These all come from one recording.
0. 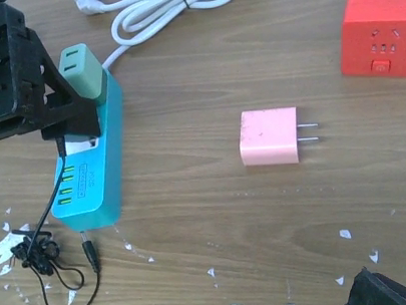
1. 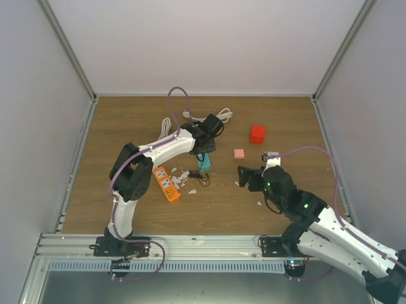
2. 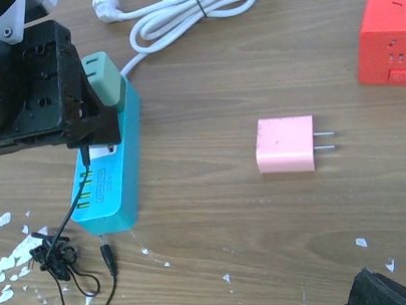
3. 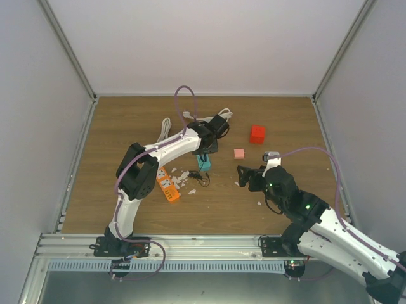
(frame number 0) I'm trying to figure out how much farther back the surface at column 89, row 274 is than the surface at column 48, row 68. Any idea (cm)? 4.9
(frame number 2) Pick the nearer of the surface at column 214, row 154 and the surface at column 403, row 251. surface at column 403, row 251
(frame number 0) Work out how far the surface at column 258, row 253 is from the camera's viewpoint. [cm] 28.2
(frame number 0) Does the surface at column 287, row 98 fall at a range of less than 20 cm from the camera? no
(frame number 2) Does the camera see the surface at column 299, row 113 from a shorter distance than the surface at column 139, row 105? yes
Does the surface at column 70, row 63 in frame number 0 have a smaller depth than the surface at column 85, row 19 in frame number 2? yes
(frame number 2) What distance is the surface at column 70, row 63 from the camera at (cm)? 23.5
